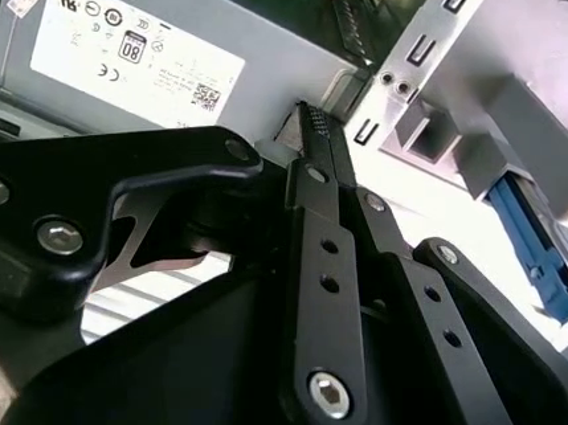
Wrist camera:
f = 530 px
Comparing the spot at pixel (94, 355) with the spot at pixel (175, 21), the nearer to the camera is the spot at pixel (94, 355).
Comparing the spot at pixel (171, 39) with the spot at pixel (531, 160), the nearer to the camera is the spot at pixel (171, 39).
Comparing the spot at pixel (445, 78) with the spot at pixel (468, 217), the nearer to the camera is the spot at pixel (445, 78).
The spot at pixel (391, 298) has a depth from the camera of 0.100 m.
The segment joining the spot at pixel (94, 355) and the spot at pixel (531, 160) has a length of 0.295 m.
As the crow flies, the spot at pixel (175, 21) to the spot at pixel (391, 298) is 0.142 m.
